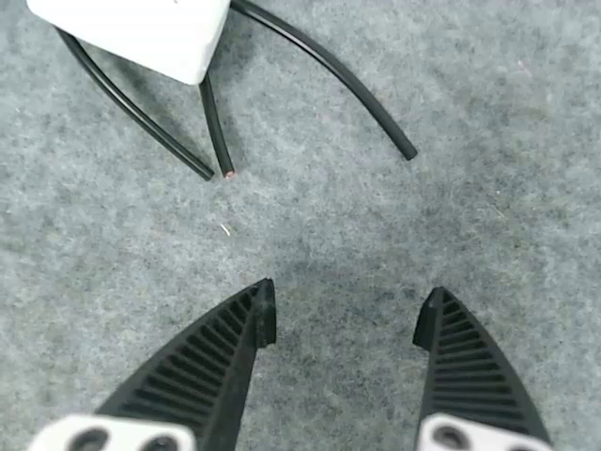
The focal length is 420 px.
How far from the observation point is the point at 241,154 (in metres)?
0.137

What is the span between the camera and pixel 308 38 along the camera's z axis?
0.456 ft

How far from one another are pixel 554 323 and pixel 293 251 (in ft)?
0.293

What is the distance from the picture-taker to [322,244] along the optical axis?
13.6 cm

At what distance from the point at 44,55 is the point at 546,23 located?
6.69 inches

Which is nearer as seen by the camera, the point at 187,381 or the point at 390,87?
the point at 187,381

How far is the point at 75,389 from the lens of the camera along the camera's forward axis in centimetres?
12.6

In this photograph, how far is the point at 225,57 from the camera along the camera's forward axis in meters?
0.139

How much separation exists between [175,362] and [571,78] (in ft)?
0.513

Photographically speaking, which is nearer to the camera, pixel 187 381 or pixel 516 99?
pixel 187 381

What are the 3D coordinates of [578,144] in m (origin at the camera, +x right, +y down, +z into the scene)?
(0.093, -0.028, 0.146)

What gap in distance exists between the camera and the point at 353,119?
14.1cm

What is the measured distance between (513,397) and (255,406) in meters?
0.076

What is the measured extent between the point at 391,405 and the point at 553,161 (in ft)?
0.322

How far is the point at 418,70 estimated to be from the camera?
0.474 feet

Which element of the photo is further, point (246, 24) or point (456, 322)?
point (246, 24)

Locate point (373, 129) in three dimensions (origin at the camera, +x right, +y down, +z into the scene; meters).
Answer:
(0.021, -0.032, 0.141)

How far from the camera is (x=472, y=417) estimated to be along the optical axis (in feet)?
0.262

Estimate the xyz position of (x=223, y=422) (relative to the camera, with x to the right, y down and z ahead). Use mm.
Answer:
(-17, 39, 85)

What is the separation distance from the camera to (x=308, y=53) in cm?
13.8

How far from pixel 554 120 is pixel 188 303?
137 millimetres
